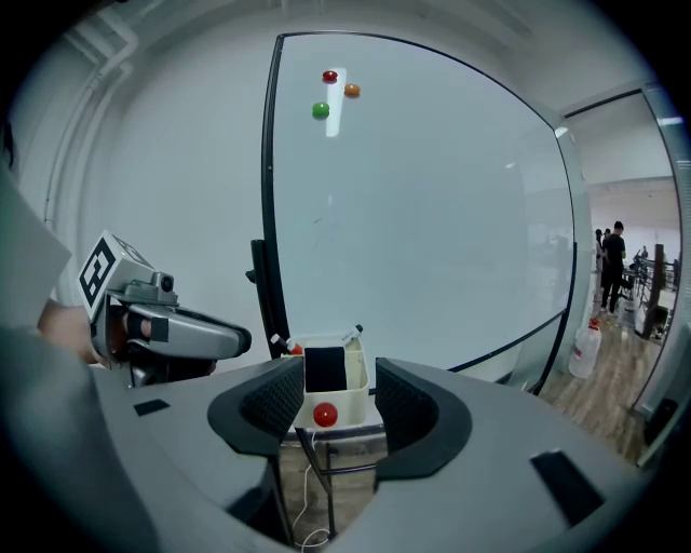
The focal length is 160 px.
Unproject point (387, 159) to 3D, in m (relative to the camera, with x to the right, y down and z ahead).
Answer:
(0.072, -0.201, 0.235)

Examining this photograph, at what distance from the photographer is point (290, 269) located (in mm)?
250

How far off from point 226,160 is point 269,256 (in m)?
0.20

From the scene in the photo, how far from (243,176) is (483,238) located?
47.1cm

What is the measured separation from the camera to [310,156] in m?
0.22

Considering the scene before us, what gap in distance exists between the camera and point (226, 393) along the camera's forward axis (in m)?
0.05

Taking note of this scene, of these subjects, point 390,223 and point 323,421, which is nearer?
point 323,421

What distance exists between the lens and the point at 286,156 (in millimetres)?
219

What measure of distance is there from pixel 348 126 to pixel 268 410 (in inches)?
14.31

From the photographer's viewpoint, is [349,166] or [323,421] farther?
[349,166]

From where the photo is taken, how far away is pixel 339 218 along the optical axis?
0.24 metres

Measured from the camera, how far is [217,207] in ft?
0.74

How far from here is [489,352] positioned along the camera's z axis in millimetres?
331

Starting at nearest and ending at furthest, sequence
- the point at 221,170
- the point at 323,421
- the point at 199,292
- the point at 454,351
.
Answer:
1. the point at 323,421
2. the point at 221,170
3. the point at 199,292
4. the point at 454,351

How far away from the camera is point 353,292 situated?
10.45 inches

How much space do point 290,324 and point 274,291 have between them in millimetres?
64

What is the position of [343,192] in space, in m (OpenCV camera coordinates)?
(-0.001, -0.134, 0.239)

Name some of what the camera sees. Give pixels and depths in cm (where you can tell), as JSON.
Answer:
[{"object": "box", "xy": [357, 380]}, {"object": "eraser", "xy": [325, 367], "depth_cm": 19.0}]
